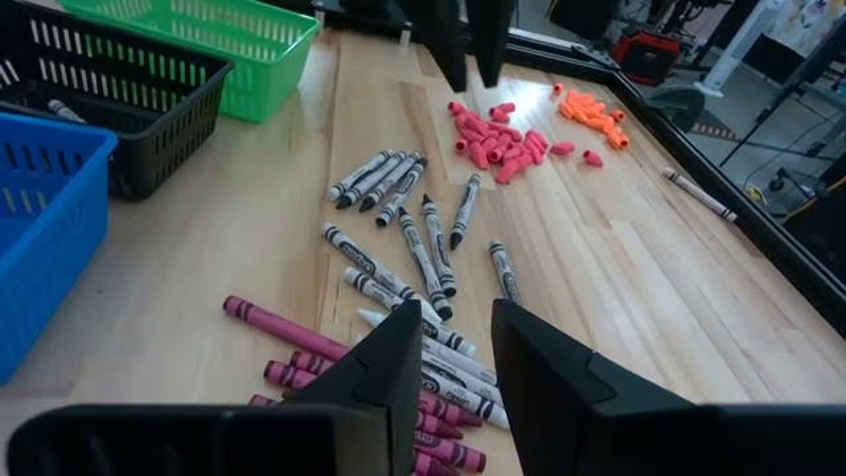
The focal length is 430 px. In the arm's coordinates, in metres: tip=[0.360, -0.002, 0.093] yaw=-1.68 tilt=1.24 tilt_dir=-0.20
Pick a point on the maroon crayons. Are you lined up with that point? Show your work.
Maroon crayons: at (451, 452)
Going straight down, the gripper lands at: (384, 472)
Offset right in the image ≈ 0.027 m
Offset up in the image ≈ 0.008 m
Image right, in the arm's axes = (cos(yaw), sin(yaw)) = (cos(-1.68), sin(-1.68)) = (-0.109, -0.994)
Image up, in the arm's axes = (-sin(yaw), cos(yaw)) = (0.994, -0.109)
Move = offset right · image right + offset up · image up = 0.027 · (-0.109, -0.994) + 0.008 · (0.994, -0.109) = (0.005, -0.028) m
New position = tip + move = (0.360, -0.002) + (0.005, -0.028) = (0.365, -0.030) m
Length of the move = √(0.005² + (-0.028)²) = 0.028 m
Lined up (within 0.02 m)? 0.028 ≥ 0.02, so no
